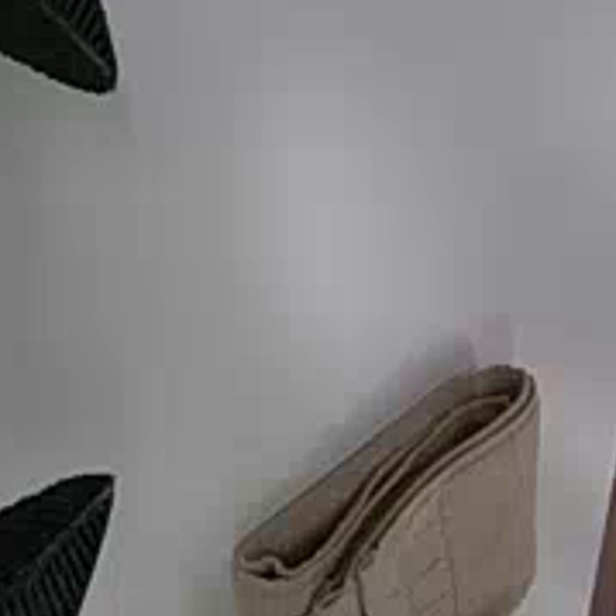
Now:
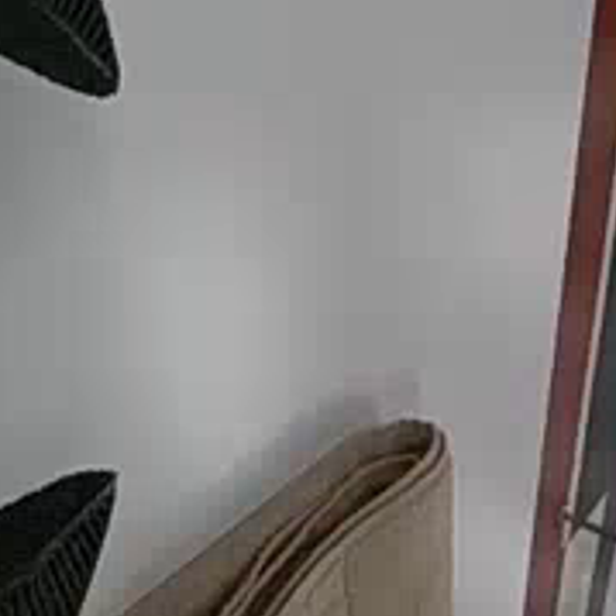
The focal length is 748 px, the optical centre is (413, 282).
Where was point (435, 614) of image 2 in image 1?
[519, 531]
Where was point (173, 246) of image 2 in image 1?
[298, 240]
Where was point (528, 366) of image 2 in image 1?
out of view
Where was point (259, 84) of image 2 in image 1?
[371, 91]
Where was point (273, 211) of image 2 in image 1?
[383, 198]
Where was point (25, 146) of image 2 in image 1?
[179, 178]
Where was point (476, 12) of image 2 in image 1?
out of view
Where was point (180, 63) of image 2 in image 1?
[302, 86]
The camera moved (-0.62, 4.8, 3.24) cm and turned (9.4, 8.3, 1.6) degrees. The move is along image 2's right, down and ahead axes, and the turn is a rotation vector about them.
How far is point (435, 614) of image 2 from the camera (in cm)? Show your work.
Same point in image 1: (519, 531)
Lens distortion: small
Corrected for the turn = (519, 531) rotated by (-9.4, -8.3, -1.6) degrees = (422, 671)
Parallax in y = 671 - 614 = 57 px
Pixels from centre = 671 - 282 = 389 px
Depth = (focal length * move down - pixels from centre * move ahead) / parallax = (748 * 4.8 - 389 * 3.24) / 57 = (3590.4 - 1260.36) / 57 = 2330.04 / 57 = 40.9 cm
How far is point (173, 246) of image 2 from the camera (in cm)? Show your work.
Same point in image 1: (298, 240)
Lens distortion: small
Corrected for the turn = (298, 240) rotated by (-9.4, -8.3, -1.6) degrees = (183, 369)
Parallax in y = 369 - 246 = 123 px
Pixels from centre = 369 - 282 = 87 px
Depth = (focal length * move down - pixels from centre * move ahead) / parallax = (748 * 4.8 - 87 * 3.24) / 123 = (3590.4 - 281.88) / 123 = 3308.52 / 123 = 26.9 cm
